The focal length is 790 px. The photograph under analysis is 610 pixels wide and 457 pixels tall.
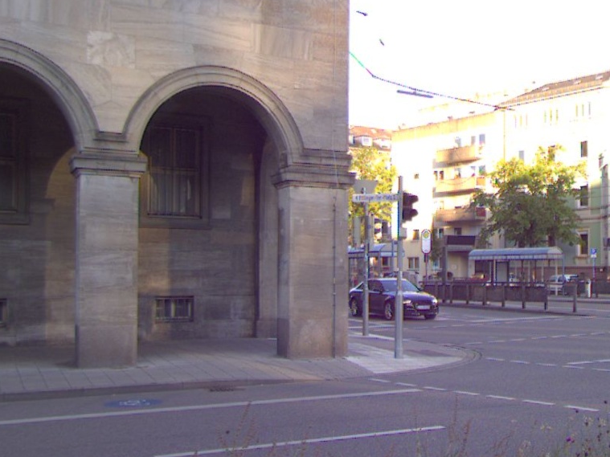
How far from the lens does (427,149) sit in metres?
78.0

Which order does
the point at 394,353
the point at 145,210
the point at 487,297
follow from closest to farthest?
the point at 394,353, the point at 145,210, the point at 487,297

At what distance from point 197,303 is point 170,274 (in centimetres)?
84

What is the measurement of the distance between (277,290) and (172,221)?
3.57m

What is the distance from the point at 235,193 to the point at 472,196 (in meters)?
46.2

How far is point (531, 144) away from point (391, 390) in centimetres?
6024

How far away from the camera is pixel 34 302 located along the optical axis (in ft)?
54.7

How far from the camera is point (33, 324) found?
54.6ft

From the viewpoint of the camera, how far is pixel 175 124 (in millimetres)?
18037

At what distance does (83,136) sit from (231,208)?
16.4 ft

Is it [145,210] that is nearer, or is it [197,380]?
[197,380]

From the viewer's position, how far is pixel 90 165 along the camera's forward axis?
13.8 metres

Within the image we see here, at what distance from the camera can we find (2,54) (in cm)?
1335

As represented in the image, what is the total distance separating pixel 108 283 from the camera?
45.3 feet

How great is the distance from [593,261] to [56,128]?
53.0m

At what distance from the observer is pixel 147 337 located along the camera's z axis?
55.7ft

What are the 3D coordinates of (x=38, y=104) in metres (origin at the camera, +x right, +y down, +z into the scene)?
(-5.20, -2.35, 16.87)

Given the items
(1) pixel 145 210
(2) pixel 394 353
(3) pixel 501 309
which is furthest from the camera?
(3) pixel 501 309

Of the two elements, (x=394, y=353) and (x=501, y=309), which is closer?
(x=394, y=353)

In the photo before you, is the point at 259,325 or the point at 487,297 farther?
the point at 487,297

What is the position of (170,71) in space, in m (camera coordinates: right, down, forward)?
(-2.26, -2.59, 14.27)

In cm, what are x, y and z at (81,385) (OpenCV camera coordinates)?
(-314, 217, 1189)

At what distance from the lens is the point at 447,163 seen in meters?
75.7
